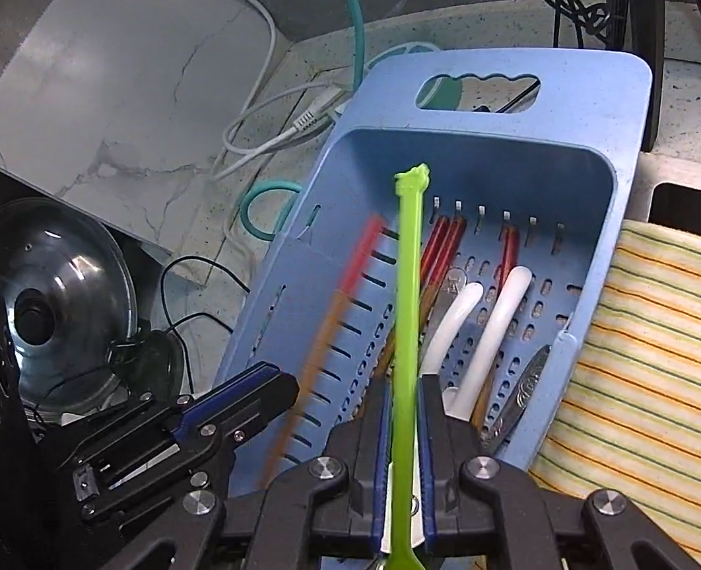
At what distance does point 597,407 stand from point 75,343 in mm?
569

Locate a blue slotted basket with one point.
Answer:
(612, 195)

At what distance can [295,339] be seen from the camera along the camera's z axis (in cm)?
25.9

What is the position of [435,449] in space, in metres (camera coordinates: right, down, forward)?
(0.018, 0.036, 0.083)

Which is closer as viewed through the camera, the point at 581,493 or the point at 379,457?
the point at 379,457

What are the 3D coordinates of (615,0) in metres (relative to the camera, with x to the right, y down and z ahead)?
(0.146, -0.166, 0.154)

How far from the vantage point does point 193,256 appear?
1.301 feet

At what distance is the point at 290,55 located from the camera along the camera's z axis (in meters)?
0.433

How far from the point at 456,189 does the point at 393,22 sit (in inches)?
8.45

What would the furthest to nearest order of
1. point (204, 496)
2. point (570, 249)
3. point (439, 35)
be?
point (439, 35) > point (570, 249) > point (204, 496)

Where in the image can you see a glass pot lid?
(44,300)

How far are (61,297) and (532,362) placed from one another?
1.782 ft

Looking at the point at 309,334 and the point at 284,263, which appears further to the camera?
the point at 309,334

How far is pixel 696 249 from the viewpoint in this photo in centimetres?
13.1

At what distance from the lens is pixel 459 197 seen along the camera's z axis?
241 millimetres

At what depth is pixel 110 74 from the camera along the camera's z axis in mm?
310

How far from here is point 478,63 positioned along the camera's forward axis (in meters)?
0.190

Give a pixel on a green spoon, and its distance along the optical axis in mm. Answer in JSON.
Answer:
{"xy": [407, 327], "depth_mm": 122}

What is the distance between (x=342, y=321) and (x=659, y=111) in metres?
0.244

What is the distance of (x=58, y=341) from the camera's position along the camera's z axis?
0.436 m
